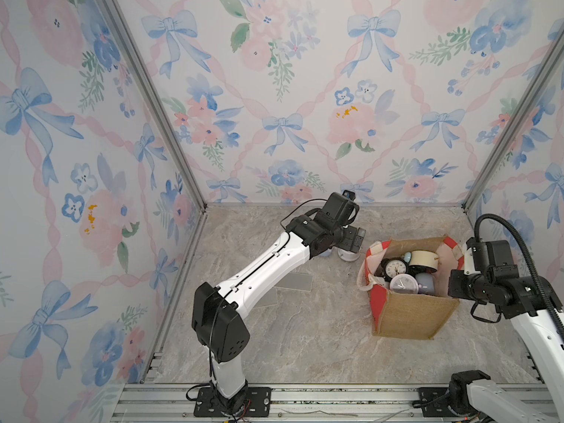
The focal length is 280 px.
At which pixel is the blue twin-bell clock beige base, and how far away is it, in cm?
(420, 258), 85.8 cm
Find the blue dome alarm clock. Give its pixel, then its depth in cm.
(427, 281), 86.2 cm
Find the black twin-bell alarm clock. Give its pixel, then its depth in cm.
(390, 267), 92.5 cm
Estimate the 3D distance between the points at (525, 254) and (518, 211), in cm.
60.3
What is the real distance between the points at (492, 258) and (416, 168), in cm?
67.4
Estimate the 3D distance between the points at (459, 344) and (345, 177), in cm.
73.1
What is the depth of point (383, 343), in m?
0.864
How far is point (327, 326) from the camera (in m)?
0.896
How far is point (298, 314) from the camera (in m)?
0.923
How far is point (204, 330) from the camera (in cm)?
49.2
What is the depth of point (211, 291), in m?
0.466
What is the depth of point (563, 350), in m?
0.422
